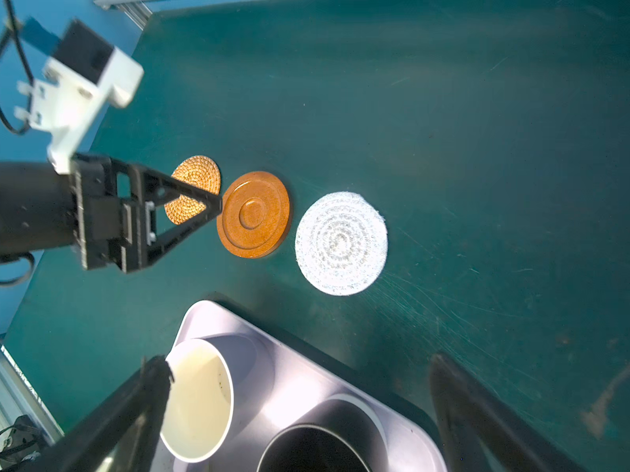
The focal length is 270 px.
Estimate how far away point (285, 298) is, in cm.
31.2
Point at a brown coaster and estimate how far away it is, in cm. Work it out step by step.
Location: (255, 218)
Opposite edges: (253, 172), (253, 257)
Apparent size = 257 − 172 = 85 px
Real size ≈ 10.9 cm
Distance from the camera = focal length × real size ÷ apparent size = 270 × 10.9 ÷ 85 = 34.6 cm
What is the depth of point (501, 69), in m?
0.280
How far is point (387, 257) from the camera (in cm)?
27.9
